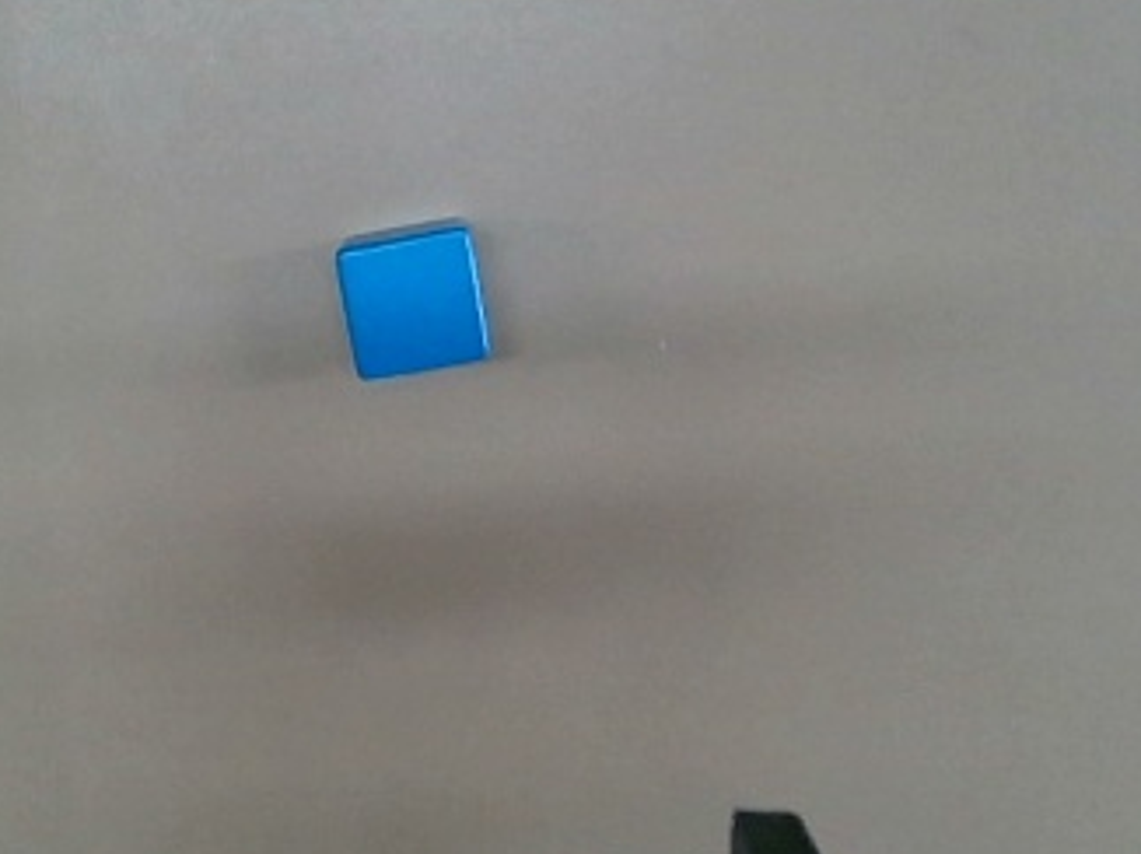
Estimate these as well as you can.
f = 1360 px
Side to side, the width of the blue cube located at (411,288) is about 5.0cm.
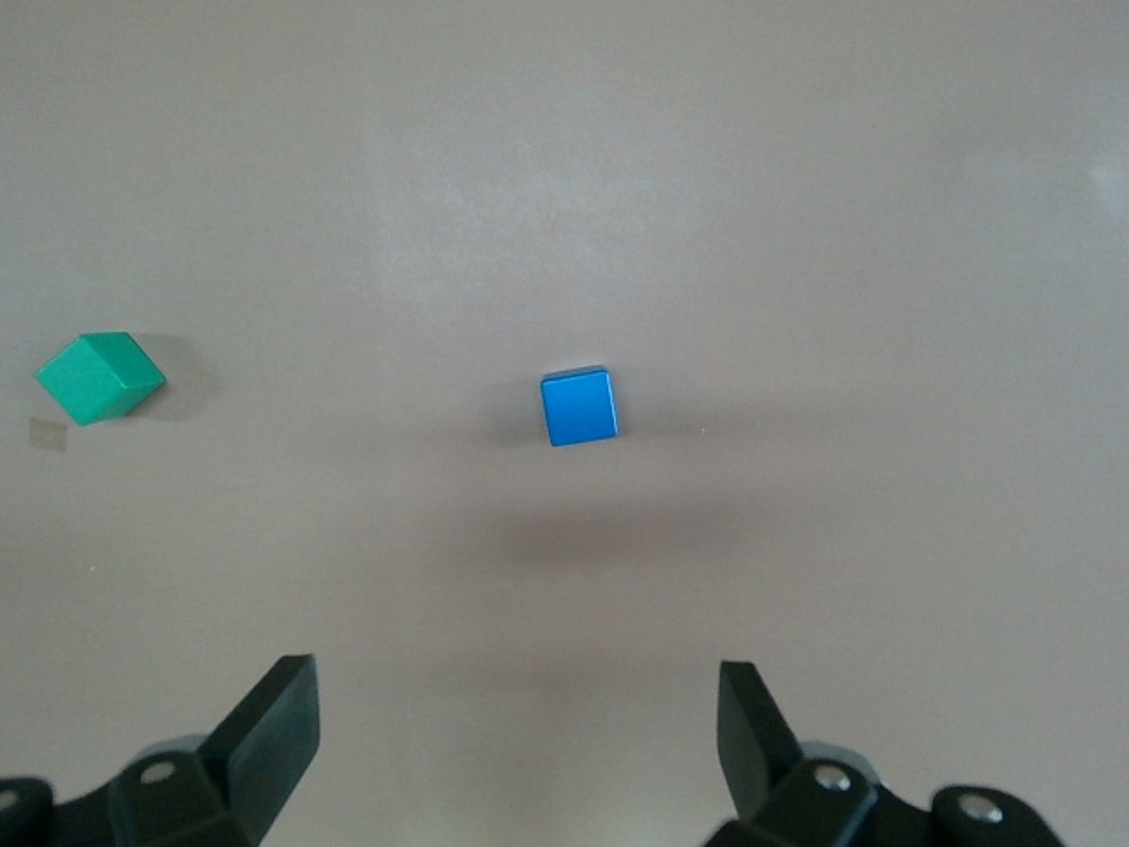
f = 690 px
Side to side, the width of the green cube located at (103,374) is about 6.8cm.
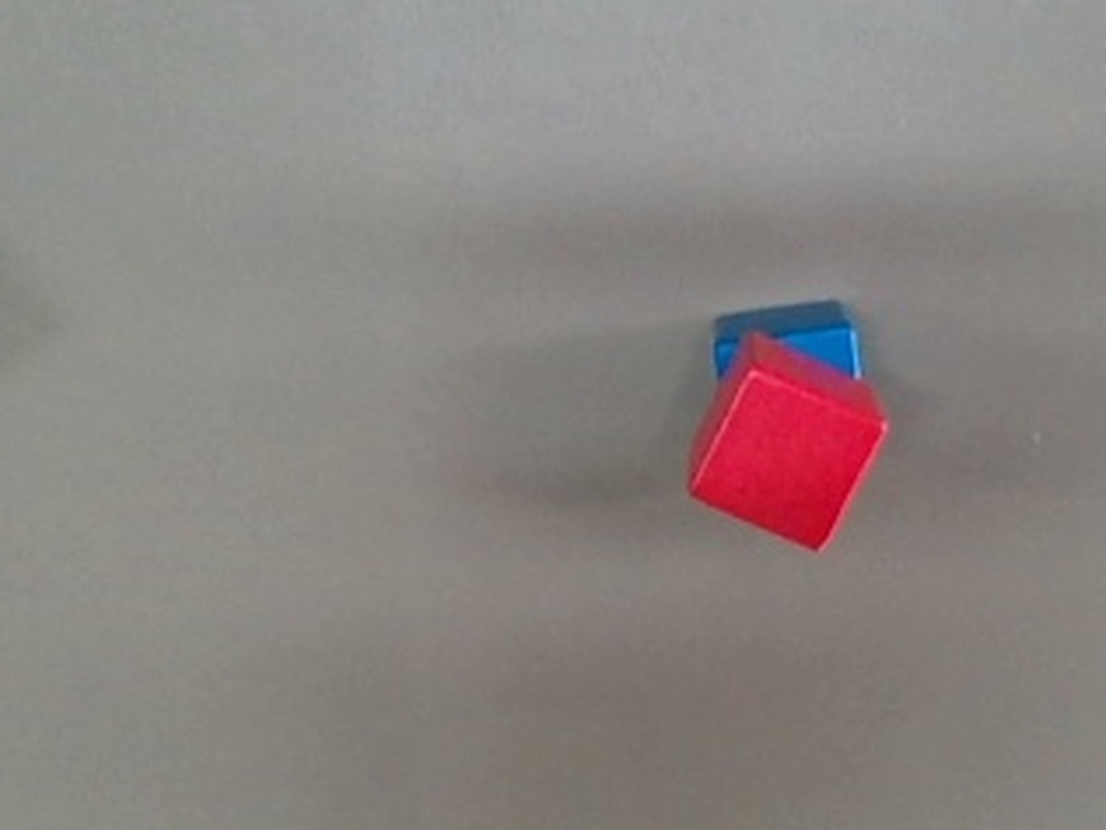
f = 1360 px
Side to side, the width of the red block is about 5.3cm.
